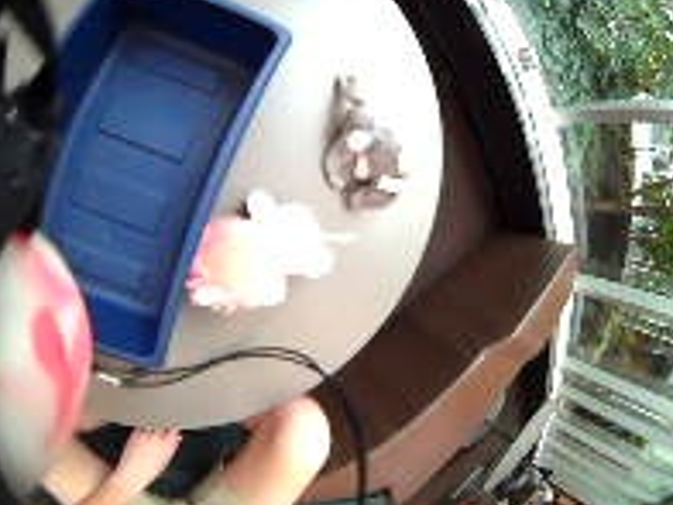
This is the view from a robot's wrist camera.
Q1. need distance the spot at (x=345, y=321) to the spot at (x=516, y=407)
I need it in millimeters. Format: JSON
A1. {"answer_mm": 3012}

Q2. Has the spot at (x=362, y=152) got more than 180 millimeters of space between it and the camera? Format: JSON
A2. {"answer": true}

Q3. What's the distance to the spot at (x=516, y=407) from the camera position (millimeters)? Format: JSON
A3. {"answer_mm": 2172}

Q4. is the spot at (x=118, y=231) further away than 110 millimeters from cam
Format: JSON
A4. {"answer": true}

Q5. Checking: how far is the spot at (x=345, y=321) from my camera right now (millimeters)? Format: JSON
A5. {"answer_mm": 440}

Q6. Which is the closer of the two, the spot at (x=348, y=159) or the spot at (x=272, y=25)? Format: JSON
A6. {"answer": "spot at (x=272, y=25)"}

